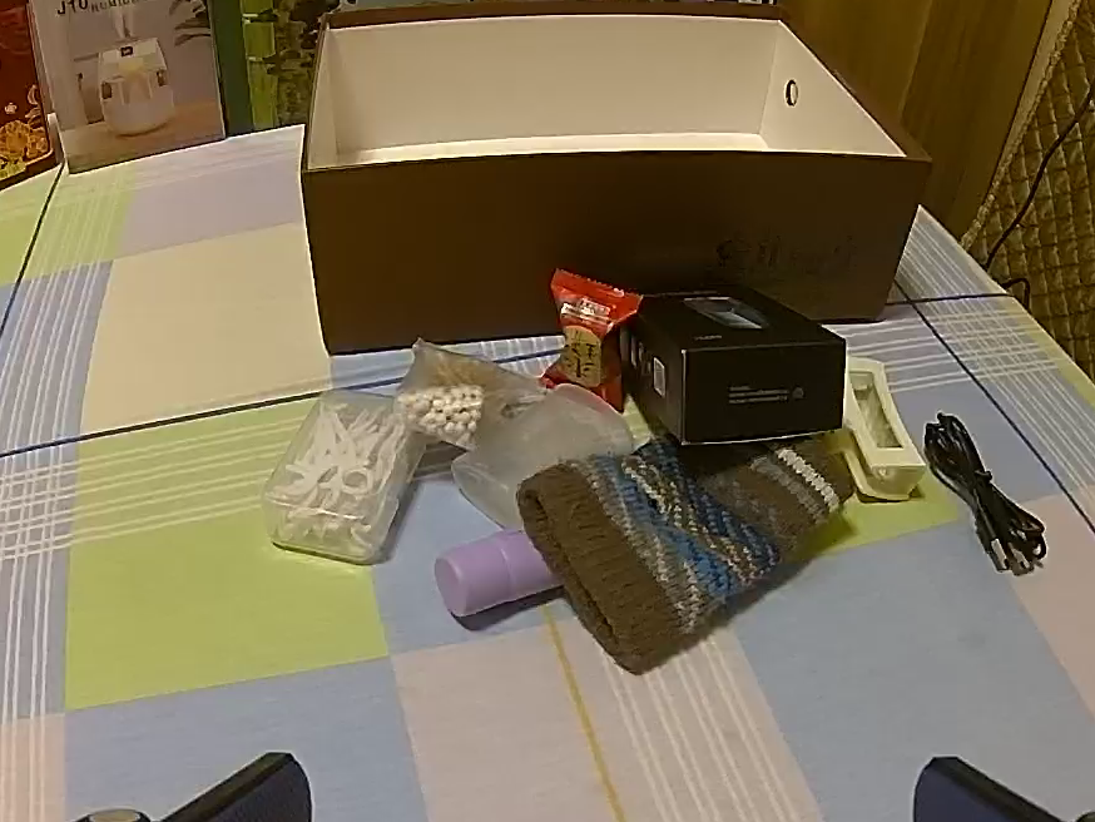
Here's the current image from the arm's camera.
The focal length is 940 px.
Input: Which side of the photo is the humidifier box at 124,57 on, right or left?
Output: left
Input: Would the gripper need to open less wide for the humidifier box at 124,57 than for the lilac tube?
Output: no
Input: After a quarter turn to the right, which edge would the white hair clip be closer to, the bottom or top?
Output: bottom
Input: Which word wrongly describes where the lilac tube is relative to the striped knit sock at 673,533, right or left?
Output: right
